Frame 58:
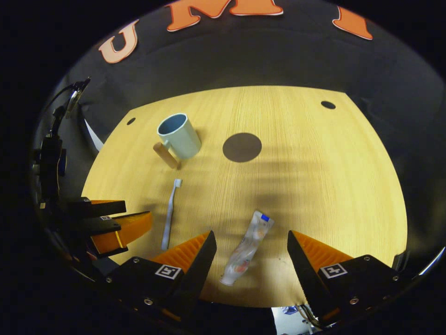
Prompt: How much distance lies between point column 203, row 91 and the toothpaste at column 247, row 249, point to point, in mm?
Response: 583 mm

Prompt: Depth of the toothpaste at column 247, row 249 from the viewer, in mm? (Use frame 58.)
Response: 172 mm

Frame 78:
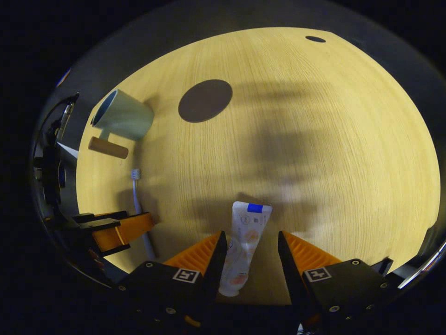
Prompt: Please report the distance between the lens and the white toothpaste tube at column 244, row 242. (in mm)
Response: 118 mm

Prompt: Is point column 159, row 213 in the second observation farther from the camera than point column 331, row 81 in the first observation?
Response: Nope

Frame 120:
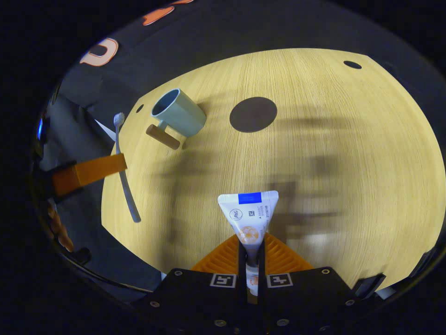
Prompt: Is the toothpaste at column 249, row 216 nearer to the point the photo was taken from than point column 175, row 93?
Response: Yep

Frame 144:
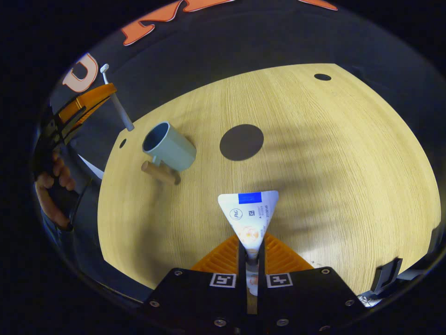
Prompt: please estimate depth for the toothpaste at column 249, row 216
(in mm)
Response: 113 mm

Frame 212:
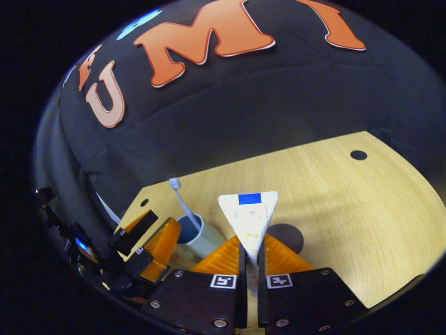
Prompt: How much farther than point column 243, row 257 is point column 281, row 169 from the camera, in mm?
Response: 376 mm

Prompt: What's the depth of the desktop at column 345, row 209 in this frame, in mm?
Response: 248 mm

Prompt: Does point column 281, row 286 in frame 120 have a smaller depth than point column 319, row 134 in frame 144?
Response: Yep

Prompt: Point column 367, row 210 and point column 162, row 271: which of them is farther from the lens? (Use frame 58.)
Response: Point column 367, row 210

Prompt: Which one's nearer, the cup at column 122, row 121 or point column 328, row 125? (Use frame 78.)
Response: Point column 328, row 125

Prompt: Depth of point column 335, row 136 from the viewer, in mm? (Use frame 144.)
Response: 212 mm

